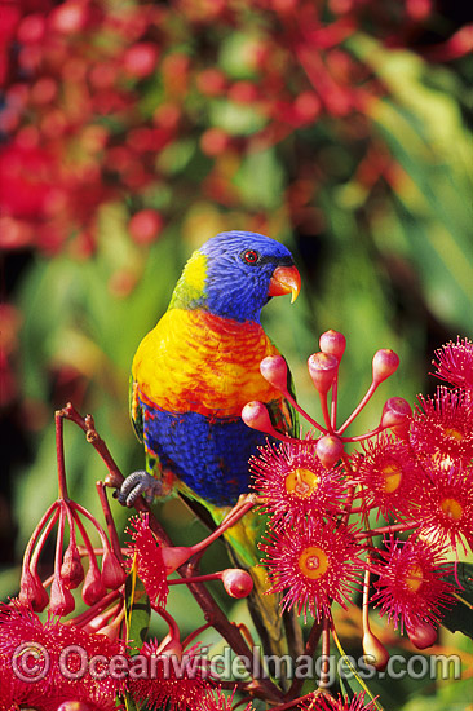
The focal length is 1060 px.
The front-to-back separation from the red flower stem @ (163, 538) back to the rainbow lorikeet @ (212, 391) is 3.8 inches.
The estimated depth of the spot at pixel (323, 516) from the camera is 19.1 inches.
From the viewpoint of this photo, the spot at pixel (171, 432) is 25.6 inches away.
Of the spot at pixel (256, 339) and the spot at pixel (309, 459), the more remote from the camera is the spot at pixel (256, 339).
